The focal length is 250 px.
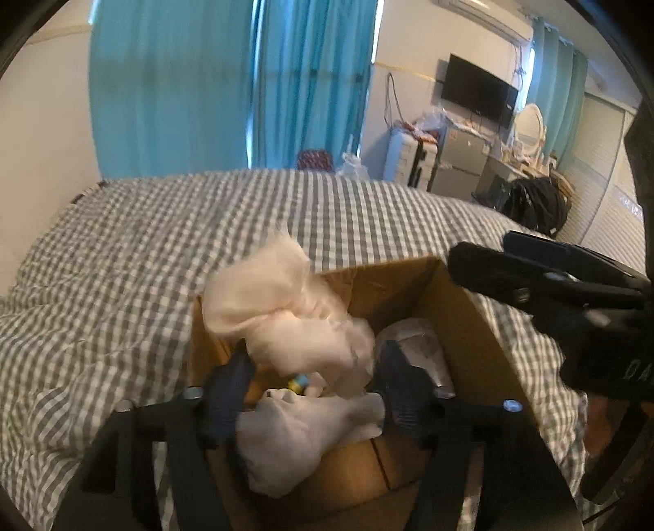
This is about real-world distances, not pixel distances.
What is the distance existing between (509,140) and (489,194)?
2.987 feet

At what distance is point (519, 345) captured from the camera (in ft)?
0.81

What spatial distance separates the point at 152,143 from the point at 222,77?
29.21 inches

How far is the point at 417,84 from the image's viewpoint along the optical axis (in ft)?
4.62

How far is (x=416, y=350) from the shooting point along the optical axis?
20.3cm

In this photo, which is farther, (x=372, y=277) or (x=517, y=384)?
(x=372, y=277)

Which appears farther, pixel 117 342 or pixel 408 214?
pixel 408 214

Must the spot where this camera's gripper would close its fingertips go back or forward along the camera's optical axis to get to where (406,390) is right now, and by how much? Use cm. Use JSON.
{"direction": "back", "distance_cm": 4.6}

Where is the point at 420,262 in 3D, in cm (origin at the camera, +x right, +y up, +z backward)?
(9.3, 1.6, -21.3)

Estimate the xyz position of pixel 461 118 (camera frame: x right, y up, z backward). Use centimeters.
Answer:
(119.4, 133.7, -150.6)

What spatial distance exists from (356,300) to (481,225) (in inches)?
14.52

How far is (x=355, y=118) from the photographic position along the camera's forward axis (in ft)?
5.74

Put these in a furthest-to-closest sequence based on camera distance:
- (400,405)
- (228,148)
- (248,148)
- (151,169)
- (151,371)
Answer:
(248,148) → (228,148) → (151,169) → (151,371) → (400,405)

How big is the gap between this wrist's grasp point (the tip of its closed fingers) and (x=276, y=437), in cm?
7.8

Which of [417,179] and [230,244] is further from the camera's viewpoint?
[417,179]

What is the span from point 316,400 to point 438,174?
1842mm

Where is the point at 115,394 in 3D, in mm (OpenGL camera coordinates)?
(-198, -113, -169)

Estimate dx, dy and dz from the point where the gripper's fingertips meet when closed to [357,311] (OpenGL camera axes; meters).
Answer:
(0.039, 0.005, -0.106)

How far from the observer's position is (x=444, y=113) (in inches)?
57.24

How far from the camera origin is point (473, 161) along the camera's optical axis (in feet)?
4.74

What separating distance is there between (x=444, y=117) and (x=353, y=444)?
80.63 inches

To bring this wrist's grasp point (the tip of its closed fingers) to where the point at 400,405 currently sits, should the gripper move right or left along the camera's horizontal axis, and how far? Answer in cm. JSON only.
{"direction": "right", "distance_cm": 3.2}

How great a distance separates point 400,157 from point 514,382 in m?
1.68

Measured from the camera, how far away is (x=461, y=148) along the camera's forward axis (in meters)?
1.40

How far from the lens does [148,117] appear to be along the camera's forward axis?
629 millimetres

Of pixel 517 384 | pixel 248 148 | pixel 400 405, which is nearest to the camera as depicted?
pixel 400 405

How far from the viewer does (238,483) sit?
124mm
